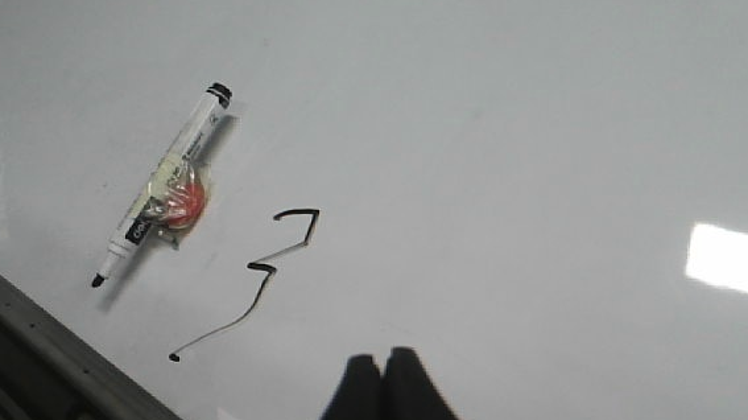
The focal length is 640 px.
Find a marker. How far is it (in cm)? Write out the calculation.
Position in the image: (209, 112)
Edge pixels: (95, 287), (224, 86)
Size in pixels = sqrt((224 - 95)**2 + (287 - 86)**2) = 239 px
True size ~ 14.2 cm
Distance = focal length * true size / size in pixels = 640 * 14.2 / 239 = 38.0 cm
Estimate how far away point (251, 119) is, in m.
0.411
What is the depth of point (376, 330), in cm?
30.7
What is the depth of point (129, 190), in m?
0.427
